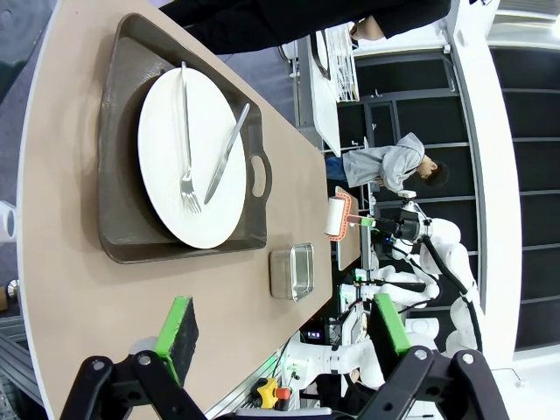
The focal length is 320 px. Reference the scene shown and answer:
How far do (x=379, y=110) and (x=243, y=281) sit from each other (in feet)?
13.91

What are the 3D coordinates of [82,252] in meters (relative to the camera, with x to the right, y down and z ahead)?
(-0.190, 0.036, 0.267)

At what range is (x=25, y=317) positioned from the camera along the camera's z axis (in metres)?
0.20

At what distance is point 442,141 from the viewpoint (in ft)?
12.51

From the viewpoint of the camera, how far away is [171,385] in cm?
8.6

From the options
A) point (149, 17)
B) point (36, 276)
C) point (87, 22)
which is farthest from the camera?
point (149, 17)

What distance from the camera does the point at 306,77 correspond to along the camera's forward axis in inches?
52.72

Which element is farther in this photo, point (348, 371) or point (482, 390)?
point (348, 371)

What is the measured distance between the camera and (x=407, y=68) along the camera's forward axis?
4.02m

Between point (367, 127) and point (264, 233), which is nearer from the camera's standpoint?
point (264, 233)

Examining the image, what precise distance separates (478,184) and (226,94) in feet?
12.94

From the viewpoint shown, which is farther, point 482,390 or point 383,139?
point 383,139

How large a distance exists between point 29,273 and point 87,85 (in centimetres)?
19.6

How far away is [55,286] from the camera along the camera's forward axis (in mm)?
233

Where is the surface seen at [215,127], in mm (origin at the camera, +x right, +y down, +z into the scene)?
(-100, -139, 485)

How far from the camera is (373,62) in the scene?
13.863ft

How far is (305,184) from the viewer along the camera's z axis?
100.1 centimetres

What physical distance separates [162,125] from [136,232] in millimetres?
135

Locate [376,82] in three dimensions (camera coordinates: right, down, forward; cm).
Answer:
(142.0, -192.0, 421.2)

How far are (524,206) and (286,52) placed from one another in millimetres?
3531

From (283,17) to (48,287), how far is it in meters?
0.95

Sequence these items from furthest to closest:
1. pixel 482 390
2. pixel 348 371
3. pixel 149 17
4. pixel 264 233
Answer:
pixel 348 371
pixel 264 233
pixel 149 17
pixel 482 390

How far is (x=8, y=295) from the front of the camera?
0.75m
